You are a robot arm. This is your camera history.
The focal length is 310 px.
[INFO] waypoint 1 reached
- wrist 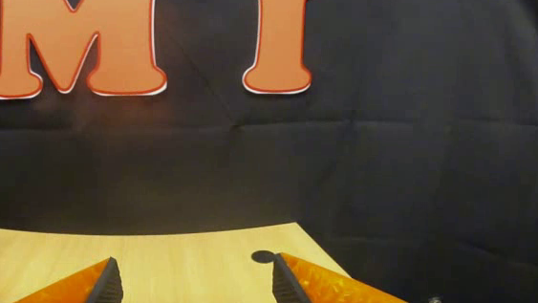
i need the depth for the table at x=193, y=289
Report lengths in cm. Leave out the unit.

48.2

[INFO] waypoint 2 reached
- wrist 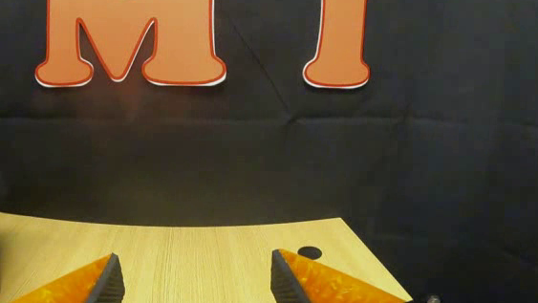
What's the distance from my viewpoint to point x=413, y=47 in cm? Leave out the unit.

59.7

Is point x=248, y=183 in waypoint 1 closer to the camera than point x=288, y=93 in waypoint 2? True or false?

false

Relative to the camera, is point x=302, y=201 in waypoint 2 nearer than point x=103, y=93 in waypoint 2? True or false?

false

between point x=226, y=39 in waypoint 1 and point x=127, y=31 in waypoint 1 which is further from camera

point x=226, y=39 in waypoint 1

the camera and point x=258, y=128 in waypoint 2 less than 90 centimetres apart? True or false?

true

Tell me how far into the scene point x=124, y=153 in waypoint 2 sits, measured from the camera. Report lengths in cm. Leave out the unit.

53.5

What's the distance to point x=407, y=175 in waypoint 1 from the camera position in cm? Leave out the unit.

74.0

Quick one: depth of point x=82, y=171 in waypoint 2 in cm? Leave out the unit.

52.9

